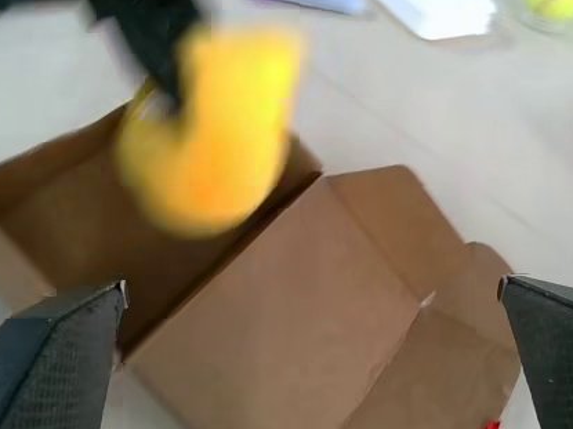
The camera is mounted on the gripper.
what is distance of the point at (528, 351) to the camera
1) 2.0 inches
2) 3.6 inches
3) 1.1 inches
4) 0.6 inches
2) 3.6 inches
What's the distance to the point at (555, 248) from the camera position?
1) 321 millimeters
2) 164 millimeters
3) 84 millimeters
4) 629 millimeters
1) 321 millimeters
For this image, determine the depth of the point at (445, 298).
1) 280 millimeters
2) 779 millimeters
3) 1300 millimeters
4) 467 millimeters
1) 280 millimeters
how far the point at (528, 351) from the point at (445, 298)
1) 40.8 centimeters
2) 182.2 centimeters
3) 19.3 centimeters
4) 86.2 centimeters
3) 19.3 centimeters
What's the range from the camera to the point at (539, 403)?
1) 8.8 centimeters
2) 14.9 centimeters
1) 8.8 centimeters
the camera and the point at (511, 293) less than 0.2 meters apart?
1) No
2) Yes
2) Yes
